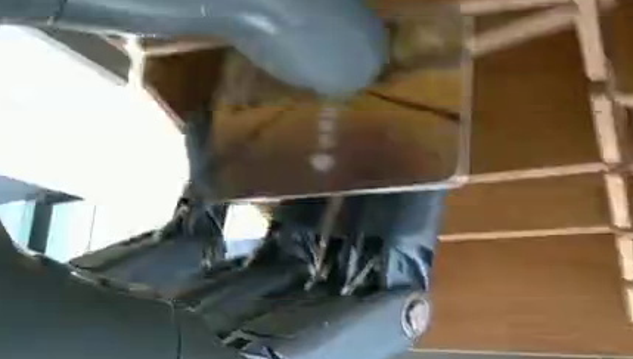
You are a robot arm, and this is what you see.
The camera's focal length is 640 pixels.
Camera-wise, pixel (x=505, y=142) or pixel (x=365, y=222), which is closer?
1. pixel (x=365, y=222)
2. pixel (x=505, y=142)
1
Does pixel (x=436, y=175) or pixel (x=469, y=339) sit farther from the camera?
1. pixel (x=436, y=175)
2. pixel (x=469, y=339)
2
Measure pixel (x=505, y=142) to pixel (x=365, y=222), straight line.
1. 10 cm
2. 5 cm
2
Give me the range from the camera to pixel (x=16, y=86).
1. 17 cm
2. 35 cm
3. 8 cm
2
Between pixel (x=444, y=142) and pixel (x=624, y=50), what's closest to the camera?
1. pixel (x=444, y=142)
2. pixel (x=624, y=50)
1
